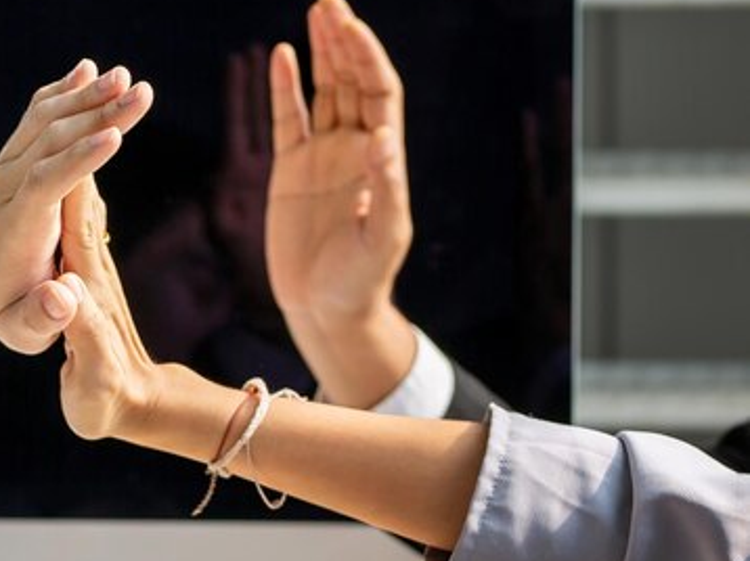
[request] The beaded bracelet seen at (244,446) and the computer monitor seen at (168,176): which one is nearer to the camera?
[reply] The beaded bracelet
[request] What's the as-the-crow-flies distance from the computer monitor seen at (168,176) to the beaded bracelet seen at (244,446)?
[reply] 0.47 meters
